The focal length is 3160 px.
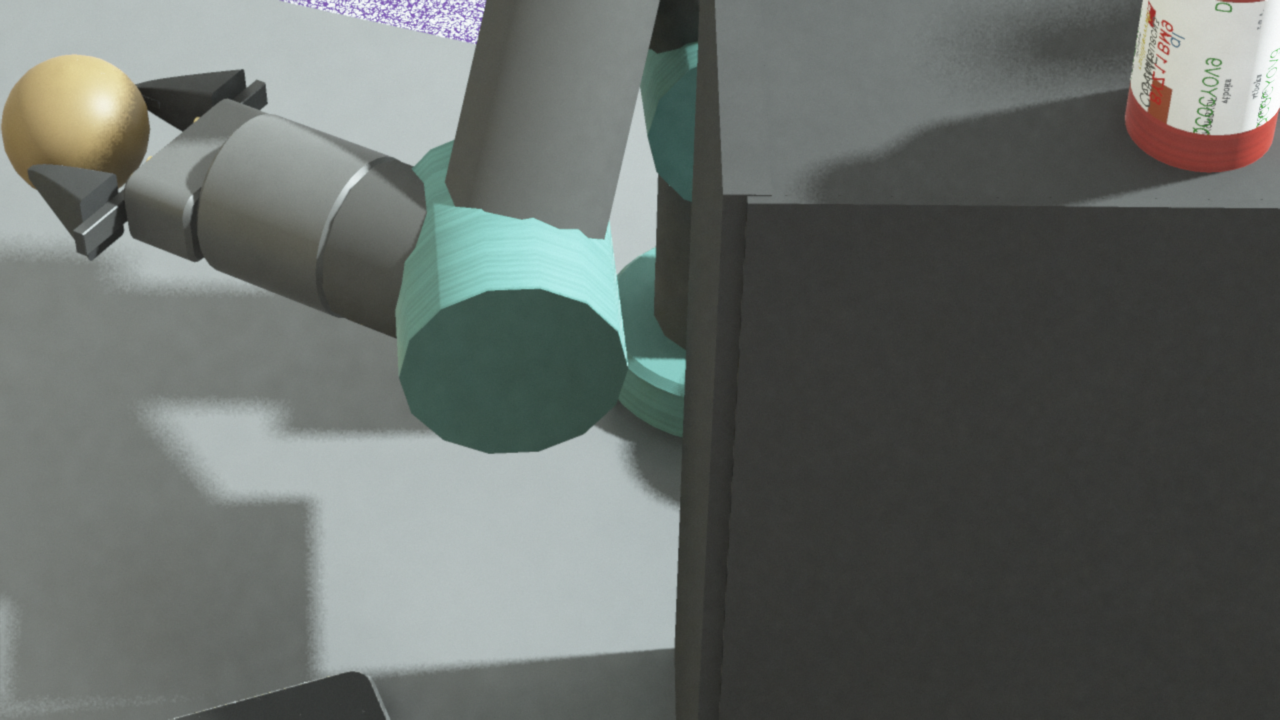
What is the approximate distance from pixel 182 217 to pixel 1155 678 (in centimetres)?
48.5

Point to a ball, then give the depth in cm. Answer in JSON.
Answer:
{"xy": [76, 118], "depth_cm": 140.2}

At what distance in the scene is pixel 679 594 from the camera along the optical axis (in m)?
1.36

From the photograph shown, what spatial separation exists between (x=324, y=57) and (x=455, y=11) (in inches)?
43.82

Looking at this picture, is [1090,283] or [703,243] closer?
[1090,283]

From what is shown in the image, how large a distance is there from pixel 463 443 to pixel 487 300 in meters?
0.08

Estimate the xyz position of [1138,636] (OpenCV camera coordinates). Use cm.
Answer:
(17.5, 9.7, 110.6)

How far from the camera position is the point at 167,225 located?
1.37 metres

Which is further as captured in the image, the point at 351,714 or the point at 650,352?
the point at 650,352

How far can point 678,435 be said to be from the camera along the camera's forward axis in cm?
152.4

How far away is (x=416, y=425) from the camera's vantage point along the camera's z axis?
153.2 cm

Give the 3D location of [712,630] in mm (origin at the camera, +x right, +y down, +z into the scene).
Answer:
(25, 95, 1107)

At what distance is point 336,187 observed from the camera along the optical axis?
1.34 m

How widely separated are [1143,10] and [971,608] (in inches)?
9.21

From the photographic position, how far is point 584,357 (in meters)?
1.30

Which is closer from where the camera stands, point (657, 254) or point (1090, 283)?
point (1090, 283)

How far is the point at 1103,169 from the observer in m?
0.98

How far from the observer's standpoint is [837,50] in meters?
1.03
